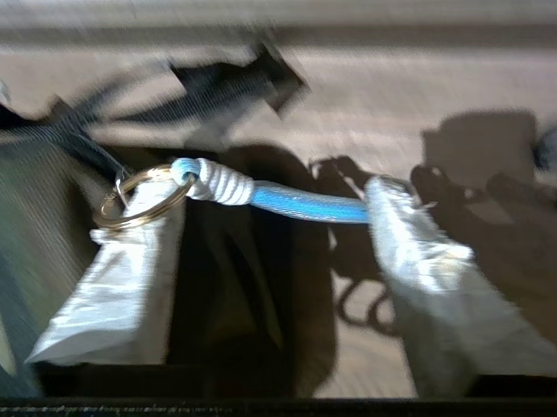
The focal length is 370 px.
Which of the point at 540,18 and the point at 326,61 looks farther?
the point at 326,61

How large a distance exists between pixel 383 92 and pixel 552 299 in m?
0.17

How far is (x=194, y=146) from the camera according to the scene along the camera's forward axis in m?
0.30

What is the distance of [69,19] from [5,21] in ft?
0.25

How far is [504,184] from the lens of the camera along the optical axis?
25.3cm

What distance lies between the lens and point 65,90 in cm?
33.5

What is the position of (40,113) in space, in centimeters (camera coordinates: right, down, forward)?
(-23.7, -9.6, 35.3)

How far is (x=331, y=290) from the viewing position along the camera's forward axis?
0.28 meters

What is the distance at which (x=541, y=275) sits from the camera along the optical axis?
25.4 cm

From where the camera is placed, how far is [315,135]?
27.8 cm

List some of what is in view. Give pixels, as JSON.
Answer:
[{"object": "blue cord", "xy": [303, 203]}, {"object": "brass ring", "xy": [126, 200]}]

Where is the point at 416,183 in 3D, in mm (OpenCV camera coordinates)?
(94, -17, 266)

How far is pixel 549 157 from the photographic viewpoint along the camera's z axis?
24.4cm

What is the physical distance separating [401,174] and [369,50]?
3.36 inches

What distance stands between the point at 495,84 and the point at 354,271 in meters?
0.15

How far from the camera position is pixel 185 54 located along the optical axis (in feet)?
0.94

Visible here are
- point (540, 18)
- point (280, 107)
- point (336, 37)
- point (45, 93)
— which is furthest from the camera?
point (45, 93)

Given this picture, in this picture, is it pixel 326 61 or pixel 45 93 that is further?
pixel 45 93
